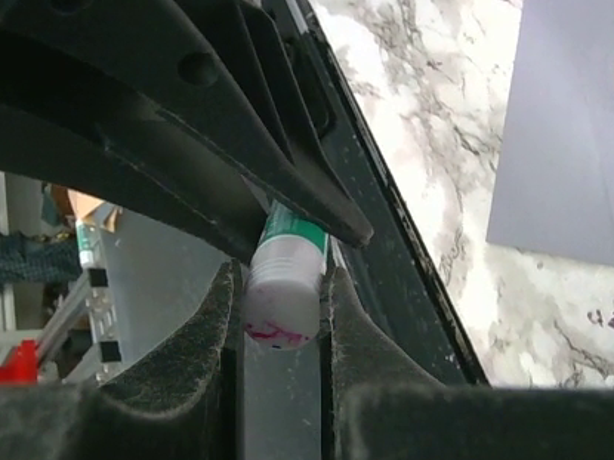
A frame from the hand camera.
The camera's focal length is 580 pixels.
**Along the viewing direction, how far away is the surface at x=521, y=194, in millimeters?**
Roughly 370 millimeters from the viewpoint.

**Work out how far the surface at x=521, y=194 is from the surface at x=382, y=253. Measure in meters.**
My estimate is 0.126 meters.

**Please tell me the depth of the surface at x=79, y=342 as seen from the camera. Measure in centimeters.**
I'd say 90.9 centimeters.

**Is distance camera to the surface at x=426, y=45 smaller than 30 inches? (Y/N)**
Y

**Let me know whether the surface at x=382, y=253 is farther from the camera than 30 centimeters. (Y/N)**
Y

